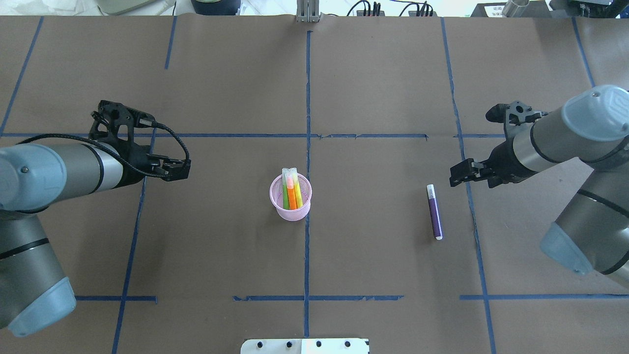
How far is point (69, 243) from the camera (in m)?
0.79
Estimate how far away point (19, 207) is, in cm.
38.9
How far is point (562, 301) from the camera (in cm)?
75.8
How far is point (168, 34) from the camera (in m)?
1.02
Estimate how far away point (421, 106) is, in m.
0.94
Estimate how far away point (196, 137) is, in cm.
89.3
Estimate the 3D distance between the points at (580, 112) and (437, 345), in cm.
52.5
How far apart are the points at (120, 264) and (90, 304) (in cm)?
9.5
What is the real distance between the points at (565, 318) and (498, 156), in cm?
43.3
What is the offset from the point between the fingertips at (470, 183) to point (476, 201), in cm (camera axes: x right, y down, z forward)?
5.5, 4.6, 9.1
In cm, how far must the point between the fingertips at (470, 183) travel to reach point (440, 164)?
13.7
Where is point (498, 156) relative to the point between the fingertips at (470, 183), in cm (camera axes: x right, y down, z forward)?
-1.1, -5.1, -13.3
